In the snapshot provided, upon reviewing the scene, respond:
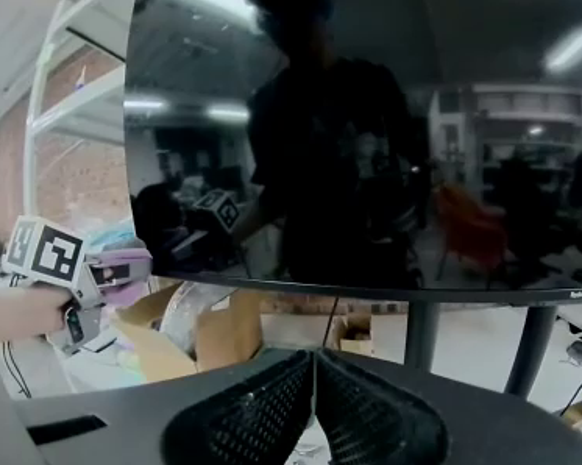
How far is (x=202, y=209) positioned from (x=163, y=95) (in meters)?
0.183

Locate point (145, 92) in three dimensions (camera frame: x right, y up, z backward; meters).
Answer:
(-0.232, 0.218, -0.316)

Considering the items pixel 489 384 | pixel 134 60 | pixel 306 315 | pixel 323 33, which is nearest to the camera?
pixel 323 33

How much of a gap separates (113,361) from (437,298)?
3.048 ft

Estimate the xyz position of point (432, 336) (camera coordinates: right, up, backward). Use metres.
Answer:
(0.229, -0.171, -0.328)

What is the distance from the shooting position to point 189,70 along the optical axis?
10.82 inches

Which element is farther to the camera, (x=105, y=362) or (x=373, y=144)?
(x=105, y=362)

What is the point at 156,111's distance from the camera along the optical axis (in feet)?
1.024

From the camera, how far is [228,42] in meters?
0.244

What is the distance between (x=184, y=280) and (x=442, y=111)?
15.49 inches

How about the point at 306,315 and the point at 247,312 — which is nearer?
the point at 247,312

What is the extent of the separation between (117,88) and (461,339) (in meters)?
1.356

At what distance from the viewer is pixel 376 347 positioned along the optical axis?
0.799m

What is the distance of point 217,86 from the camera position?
262mm

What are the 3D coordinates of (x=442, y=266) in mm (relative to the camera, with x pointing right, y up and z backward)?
(145, -33, -201)

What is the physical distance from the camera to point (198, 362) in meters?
0.486

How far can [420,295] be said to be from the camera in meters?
0.216

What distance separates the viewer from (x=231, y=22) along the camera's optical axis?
237mm

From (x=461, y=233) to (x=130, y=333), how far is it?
0.710 m

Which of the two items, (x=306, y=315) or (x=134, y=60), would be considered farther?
(x=306, y=315)

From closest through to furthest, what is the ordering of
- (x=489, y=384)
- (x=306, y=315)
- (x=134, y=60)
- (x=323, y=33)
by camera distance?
(x=323, y=33)
(x=134, y=60)
(x=489, y=384)
(x=306, y=315)

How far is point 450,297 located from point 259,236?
0.218 metres

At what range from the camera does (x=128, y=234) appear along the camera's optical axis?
522 millimetres
